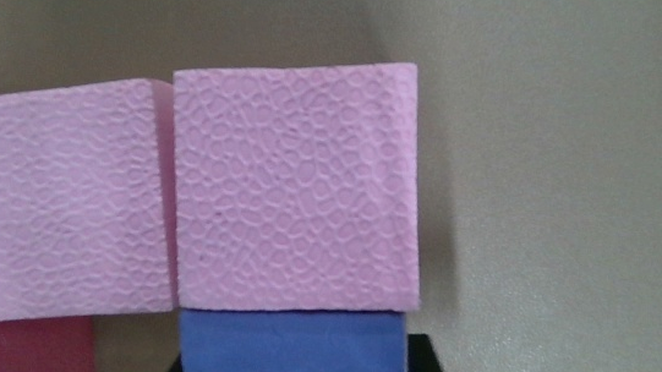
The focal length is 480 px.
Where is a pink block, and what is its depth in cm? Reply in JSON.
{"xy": [296, 158], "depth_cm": 11.5}
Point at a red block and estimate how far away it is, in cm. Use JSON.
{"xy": [11, 370], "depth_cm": 14.4}
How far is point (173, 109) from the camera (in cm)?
13.2
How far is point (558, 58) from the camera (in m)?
0.168
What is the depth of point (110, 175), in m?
0.128
